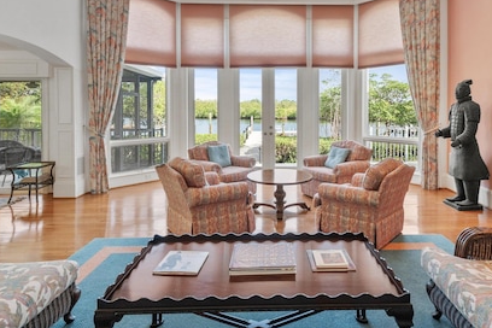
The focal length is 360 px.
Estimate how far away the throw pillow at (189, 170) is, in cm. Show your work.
Edges: (176, 157), (203, 187)
Physical size ≈ 39.0 cm
Size in the image = sqrt((203 - 176)^2 + (187 - 157)^2) = 40 px
Depth = focal length * physical size / size in the image = 360 * 39.0 / 40 = 351.0 cm
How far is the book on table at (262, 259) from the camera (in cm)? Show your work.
Edges: (230, 259), (296, 257)
Physical size ≈ 37.7 cm
Size in the image = sqrt((296 - 230)^2 + (259 - 257)^2) = 66 px
Depth = focal length * physical size / size in the image = 360 * 37.7 / 66 = 205.6 cm
